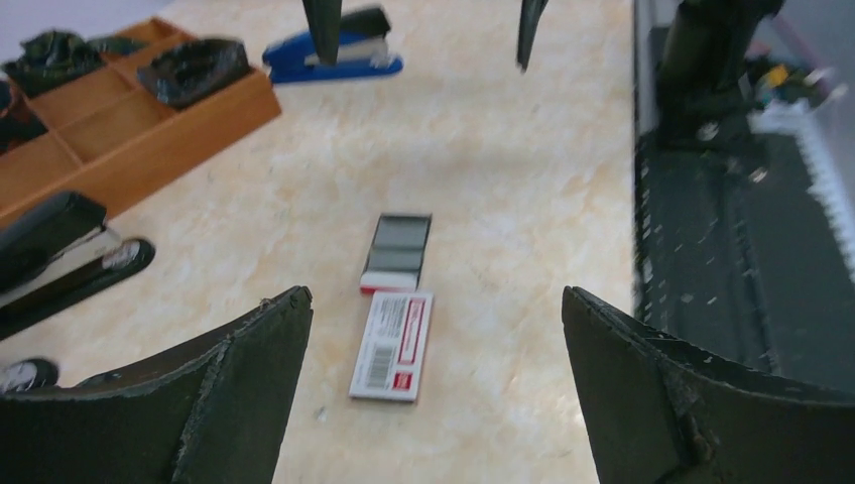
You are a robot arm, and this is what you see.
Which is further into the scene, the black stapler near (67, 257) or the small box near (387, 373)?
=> The black stapler.
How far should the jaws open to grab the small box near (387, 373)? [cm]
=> 3.9 centimetres.
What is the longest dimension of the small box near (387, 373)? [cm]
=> 6.6 centimetres.
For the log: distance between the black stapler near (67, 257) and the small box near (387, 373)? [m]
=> 0.250 metres.
